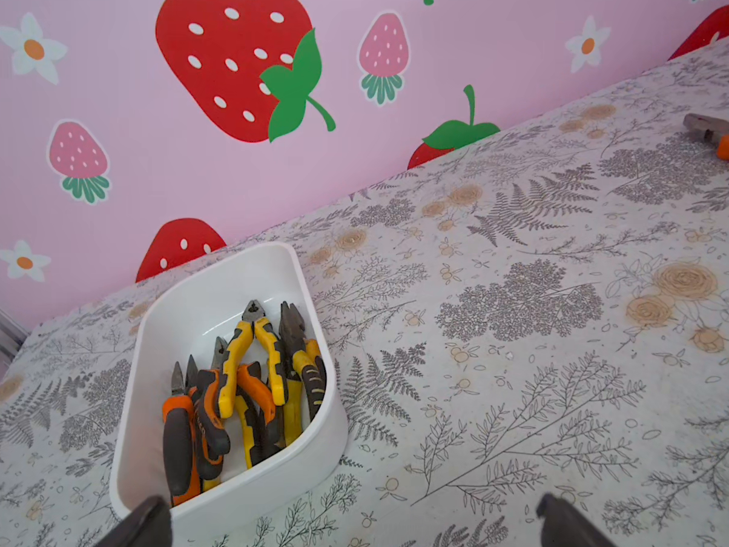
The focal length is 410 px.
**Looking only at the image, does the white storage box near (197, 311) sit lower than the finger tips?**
No.

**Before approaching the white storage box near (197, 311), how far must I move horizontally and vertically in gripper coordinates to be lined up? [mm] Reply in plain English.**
To center the white storage box near (197, 311) on the tool axis, the gripper moves 176 millimetres left and 129 millimetres down.

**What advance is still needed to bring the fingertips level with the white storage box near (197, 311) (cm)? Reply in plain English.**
To be level with the white storage box near (197, 311), the gripper must still advance 30.2 centimetres.

